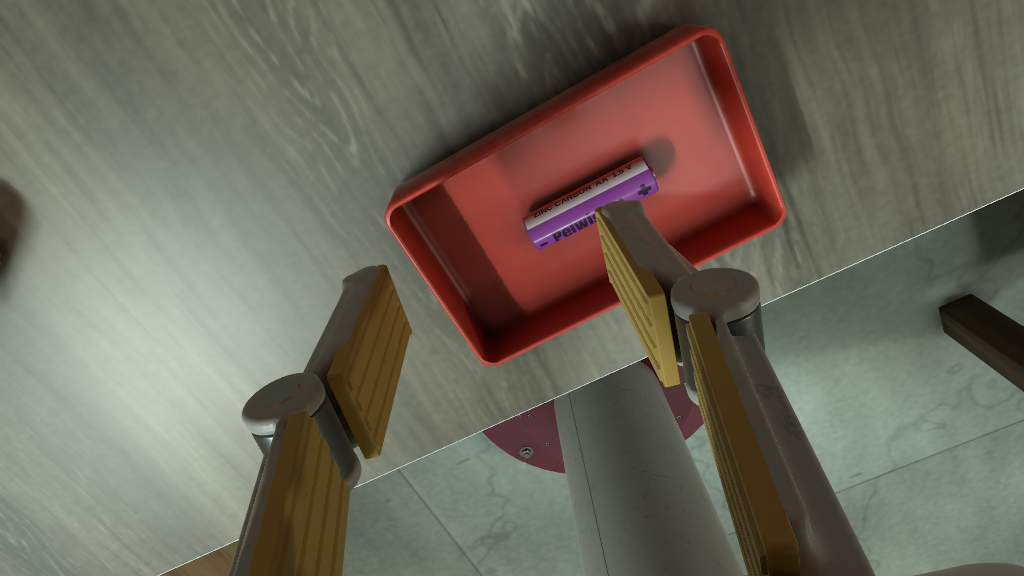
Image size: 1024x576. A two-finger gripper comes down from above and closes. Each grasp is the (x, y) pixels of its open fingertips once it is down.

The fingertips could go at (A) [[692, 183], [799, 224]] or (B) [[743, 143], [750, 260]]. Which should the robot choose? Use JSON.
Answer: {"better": "A", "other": "finger_hits_object"}

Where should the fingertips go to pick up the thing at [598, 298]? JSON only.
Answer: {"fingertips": [[523, 90], [630, 294]]}

